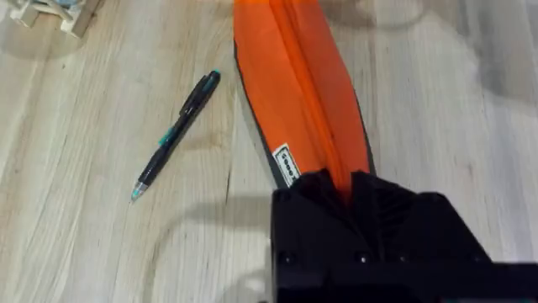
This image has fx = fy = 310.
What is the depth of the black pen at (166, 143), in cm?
29.6
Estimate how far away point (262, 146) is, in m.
0.286
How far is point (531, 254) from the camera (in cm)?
24.1
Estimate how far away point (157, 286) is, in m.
0.261
